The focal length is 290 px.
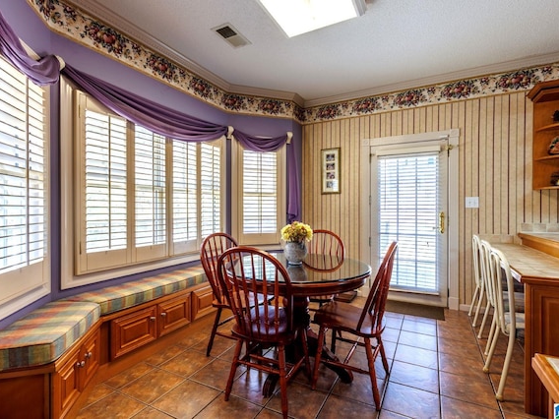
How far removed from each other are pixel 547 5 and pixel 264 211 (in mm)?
3173

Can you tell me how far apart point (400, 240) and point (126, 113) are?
328 centimetres

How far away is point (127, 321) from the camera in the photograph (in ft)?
7.01

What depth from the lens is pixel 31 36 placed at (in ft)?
5.89

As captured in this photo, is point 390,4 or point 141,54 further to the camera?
point 141,54

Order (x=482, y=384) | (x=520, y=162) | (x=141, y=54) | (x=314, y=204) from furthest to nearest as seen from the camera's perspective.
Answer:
(x=314, y=204)
(x=520, y=162)
(x=141, y=54)
(x=482, y=384)

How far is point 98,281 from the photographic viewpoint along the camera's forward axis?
2.27 meters

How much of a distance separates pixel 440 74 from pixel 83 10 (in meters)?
3.50

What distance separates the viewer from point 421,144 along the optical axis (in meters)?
3.52

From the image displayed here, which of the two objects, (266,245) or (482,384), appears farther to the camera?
(266,245)

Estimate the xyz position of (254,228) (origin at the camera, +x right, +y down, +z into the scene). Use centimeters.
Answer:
(-32, 25, 377)

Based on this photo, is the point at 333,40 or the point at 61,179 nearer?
the point at 61,179

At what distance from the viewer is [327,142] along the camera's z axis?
13.6 feet

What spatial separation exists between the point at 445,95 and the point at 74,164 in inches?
150

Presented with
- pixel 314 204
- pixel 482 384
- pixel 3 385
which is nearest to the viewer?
pixel 3 385

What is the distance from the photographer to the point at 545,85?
2748 millimetres

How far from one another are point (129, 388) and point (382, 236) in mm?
3091

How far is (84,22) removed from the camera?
7.14 feet

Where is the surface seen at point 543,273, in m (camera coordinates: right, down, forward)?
(1.54, 0.38, 1.70)

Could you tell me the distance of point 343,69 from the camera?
3219 millimetres

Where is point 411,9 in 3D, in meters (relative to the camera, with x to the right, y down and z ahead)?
(1.02, -1.54, 2.24)

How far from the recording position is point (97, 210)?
2.26 m

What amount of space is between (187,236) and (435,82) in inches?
131
